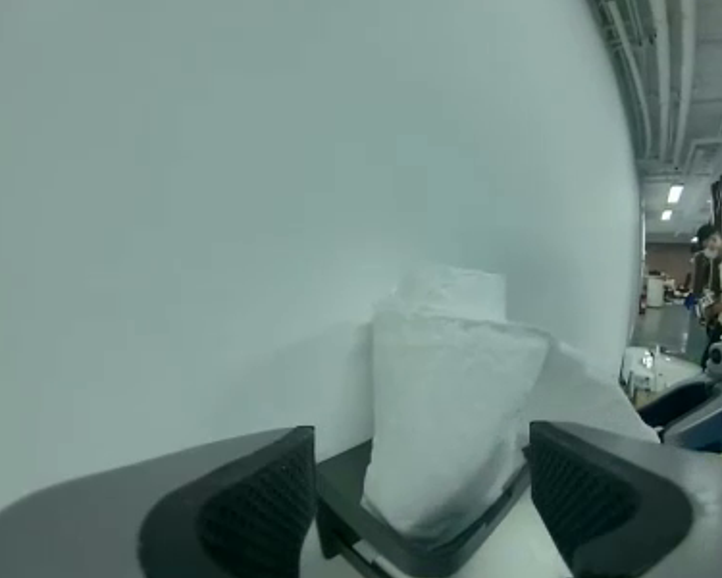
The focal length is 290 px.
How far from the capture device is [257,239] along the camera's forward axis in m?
0.13

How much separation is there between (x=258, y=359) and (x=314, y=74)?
0.485 ft

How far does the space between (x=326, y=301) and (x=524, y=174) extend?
0.945 feet

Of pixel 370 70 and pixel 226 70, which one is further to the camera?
pixel 370 70

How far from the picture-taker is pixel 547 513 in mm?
62

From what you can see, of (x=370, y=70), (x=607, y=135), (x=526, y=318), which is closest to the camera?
(x=370, y=70)

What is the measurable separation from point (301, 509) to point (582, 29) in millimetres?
1276

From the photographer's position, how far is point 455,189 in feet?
0.71

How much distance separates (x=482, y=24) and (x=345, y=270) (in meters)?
0.31

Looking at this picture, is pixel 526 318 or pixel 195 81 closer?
pixel 195 81

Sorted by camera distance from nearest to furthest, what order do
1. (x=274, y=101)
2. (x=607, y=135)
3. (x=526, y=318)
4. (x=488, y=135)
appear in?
(x=274, y=101) < (x=488, y=135) < (x=526, y=318) < (x=607, y=135)

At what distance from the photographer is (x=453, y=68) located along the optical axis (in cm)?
20.5

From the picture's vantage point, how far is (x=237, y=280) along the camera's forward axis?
130 mm

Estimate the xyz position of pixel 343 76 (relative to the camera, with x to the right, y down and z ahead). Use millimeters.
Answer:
(-15, -121, 148)

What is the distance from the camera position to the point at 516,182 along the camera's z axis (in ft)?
0.93

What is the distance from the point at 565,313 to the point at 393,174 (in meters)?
0.43

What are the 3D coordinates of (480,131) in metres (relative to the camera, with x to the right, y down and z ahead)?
(0.105, -0.147, 0.233)

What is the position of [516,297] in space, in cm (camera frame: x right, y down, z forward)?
(17.4, 1.0, 29.6)

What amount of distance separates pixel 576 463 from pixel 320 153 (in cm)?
16.5

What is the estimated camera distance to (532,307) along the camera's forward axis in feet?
1.07

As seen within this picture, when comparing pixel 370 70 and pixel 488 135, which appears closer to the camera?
pixel 370 70

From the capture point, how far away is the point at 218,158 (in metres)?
0.12

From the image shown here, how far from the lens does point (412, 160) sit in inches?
7.33
